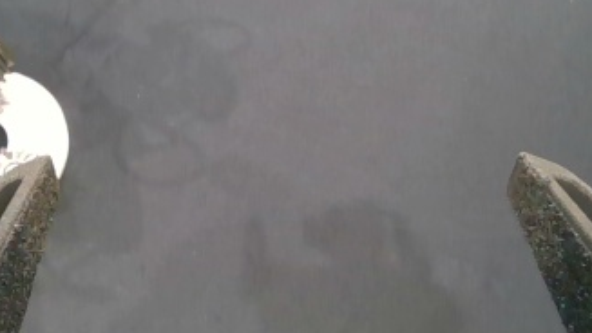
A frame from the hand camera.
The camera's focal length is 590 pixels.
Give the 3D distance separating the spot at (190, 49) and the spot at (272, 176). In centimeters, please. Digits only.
13
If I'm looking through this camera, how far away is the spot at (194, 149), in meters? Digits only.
0.45
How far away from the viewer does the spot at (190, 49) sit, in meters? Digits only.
0.49
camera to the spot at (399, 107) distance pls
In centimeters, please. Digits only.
50
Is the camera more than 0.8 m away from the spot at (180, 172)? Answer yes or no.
no
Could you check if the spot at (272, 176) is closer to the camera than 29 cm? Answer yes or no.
no
